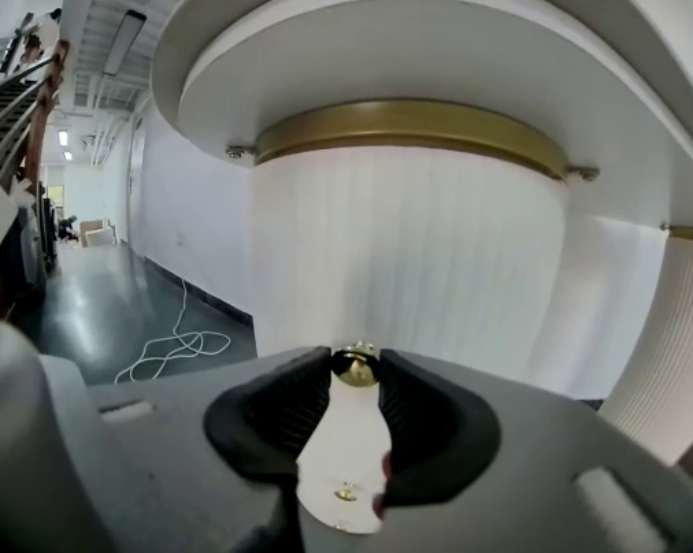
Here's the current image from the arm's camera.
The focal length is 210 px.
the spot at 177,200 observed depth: 1.24 m.
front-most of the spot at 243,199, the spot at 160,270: The spot at 243,199.
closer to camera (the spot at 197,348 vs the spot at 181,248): The spot at 197,348.
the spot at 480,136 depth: 0.09 m.
